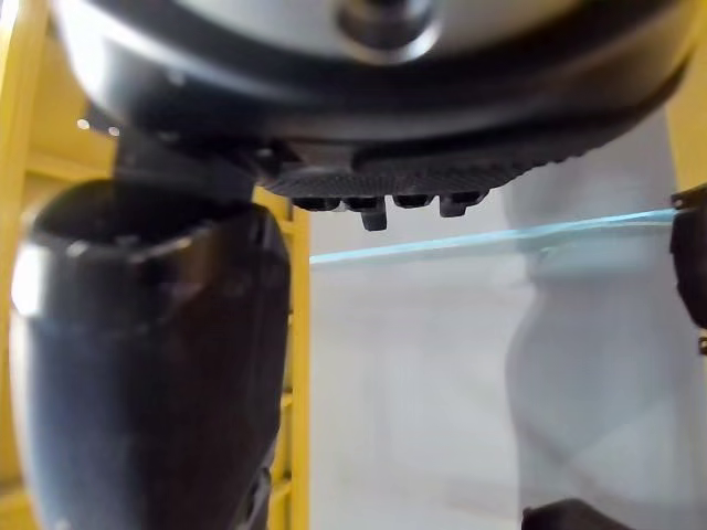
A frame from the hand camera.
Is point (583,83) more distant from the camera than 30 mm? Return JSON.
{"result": true}
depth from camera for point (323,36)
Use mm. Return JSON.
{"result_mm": 46}
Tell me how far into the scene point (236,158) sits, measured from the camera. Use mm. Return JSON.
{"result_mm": 61}
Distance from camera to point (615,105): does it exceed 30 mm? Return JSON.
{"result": true}
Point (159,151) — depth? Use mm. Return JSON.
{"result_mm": 57}
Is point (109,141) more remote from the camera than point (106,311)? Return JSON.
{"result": true}
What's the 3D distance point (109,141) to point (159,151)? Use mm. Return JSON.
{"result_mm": 165}
